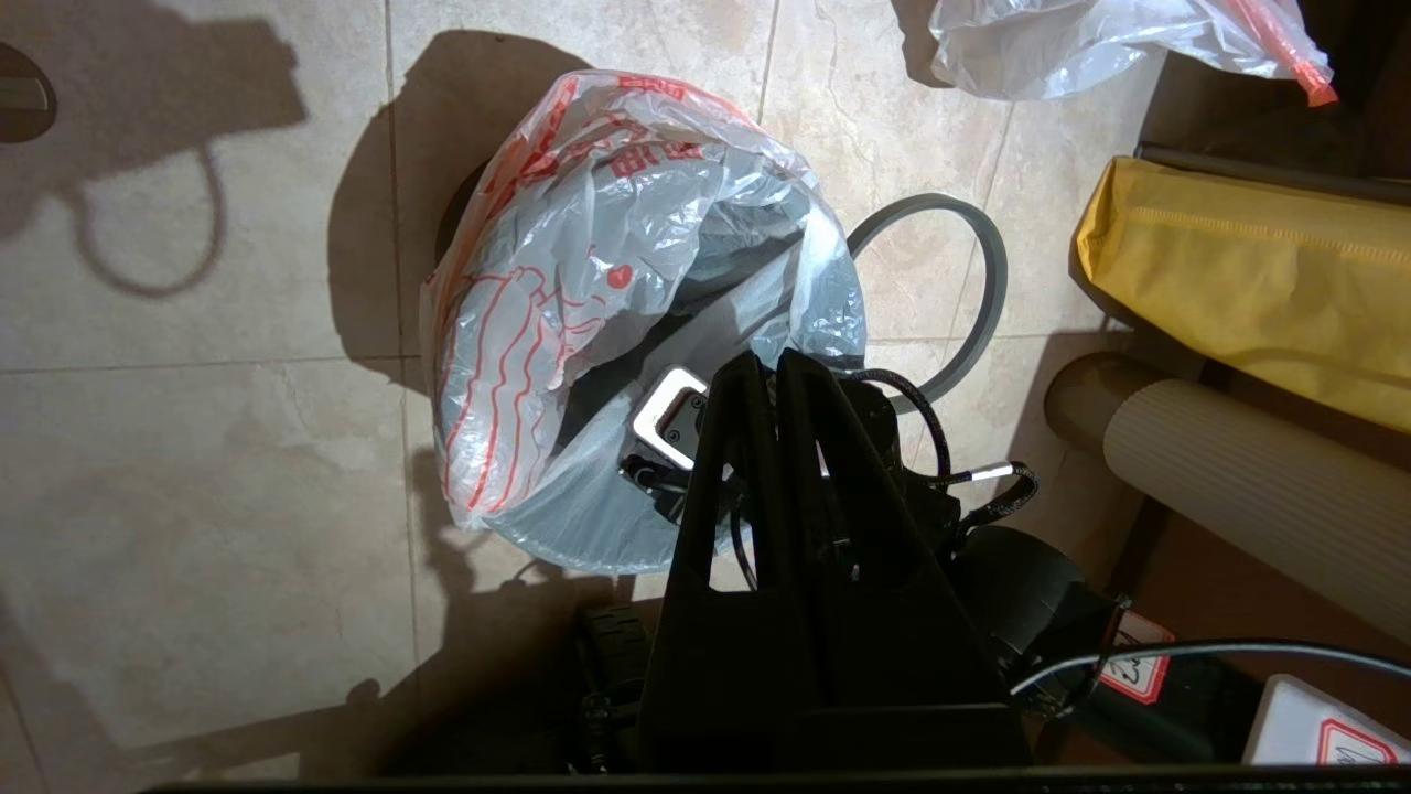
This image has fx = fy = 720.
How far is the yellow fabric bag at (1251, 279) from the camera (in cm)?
75.1
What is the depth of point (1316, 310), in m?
0.68
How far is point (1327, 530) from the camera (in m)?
0.70
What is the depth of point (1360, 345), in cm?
65.4
